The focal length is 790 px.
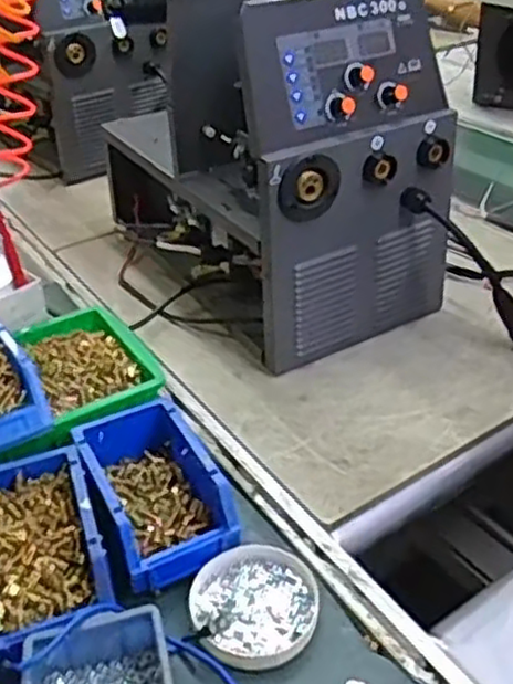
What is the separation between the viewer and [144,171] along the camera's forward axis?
1.11 m

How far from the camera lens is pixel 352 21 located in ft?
2.72

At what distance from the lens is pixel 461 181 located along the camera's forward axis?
139.6 centimetres

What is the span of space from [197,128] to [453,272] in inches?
16.51

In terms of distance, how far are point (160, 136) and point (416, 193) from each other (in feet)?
1.27

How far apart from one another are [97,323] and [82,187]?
55.8 cm

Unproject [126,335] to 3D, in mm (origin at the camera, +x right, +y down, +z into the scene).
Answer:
(-146, -9, 899)

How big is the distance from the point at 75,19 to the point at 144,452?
848mm

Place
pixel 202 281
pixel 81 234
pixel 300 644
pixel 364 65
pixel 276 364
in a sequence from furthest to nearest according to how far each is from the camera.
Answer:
pixel 81 234
pixel 202 281
pixel 276 364
pixel 364 65
pixel 300 644

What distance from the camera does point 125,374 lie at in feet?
2.81

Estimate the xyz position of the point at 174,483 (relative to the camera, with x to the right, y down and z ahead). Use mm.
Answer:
(-77, 131, 767)

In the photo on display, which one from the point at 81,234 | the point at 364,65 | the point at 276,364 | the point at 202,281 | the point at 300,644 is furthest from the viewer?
the point at 81,234

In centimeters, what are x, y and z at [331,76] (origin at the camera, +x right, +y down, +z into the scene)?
(8.1, -28.8, 83.1)

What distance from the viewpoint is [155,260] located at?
1.20m

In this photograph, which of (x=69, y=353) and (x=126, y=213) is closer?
(x=69, y=353)

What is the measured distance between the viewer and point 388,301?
1.00 m

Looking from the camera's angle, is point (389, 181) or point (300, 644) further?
point (389, 181)

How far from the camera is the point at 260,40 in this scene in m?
0.78

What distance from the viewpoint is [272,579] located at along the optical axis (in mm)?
705

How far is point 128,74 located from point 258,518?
0.91 metres

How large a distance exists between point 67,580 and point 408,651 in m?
0.28

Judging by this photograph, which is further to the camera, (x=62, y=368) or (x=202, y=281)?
(x=202, y=281)

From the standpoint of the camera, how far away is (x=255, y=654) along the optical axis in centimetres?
64.8
